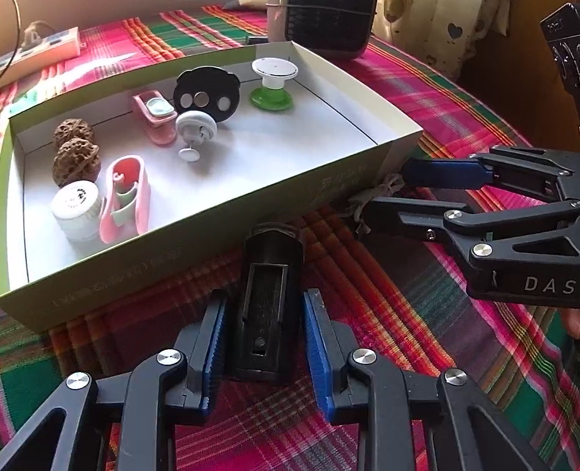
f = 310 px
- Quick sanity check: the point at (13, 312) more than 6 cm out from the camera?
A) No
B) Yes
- B
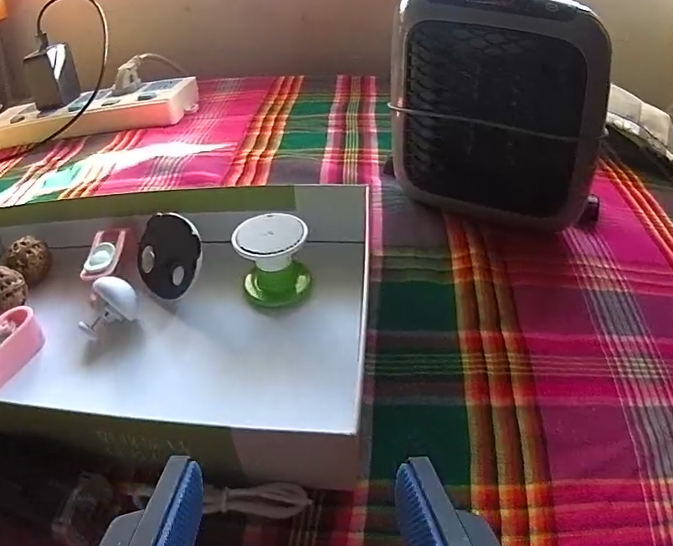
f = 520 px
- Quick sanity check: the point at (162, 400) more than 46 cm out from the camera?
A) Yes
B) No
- B
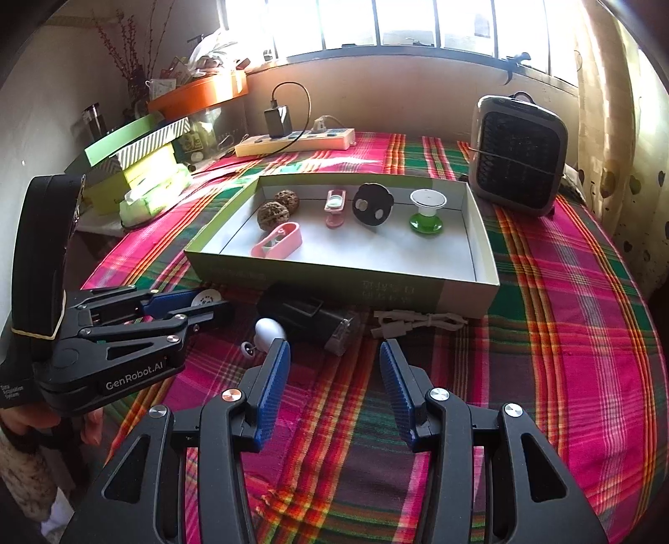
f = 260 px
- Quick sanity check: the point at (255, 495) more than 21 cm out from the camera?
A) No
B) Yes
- A
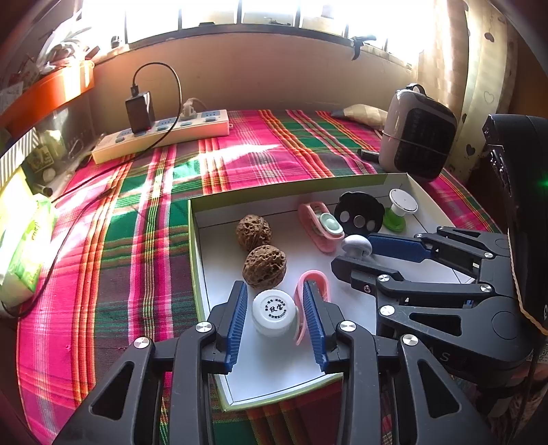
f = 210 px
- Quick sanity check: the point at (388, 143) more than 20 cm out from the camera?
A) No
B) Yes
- B
